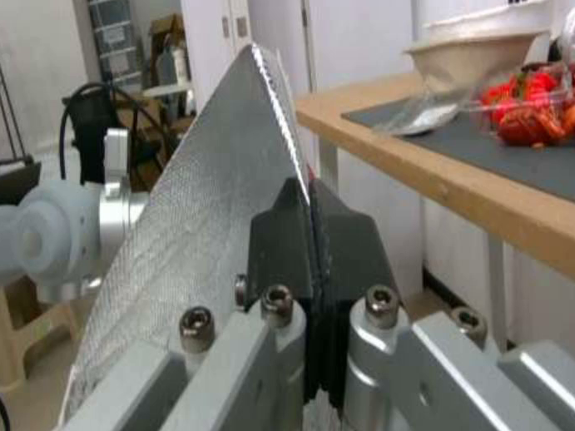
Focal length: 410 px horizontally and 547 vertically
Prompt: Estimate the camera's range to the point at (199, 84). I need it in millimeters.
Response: 1289

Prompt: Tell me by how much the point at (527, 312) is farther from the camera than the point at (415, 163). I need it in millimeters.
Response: 784

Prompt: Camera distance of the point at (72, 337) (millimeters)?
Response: 1612

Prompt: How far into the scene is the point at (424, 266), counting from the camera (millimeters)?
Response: 1681

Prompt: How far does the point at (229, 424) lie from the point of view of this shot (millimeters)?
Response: 66

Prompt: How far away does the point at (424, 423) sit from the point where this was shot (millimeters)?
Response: 79

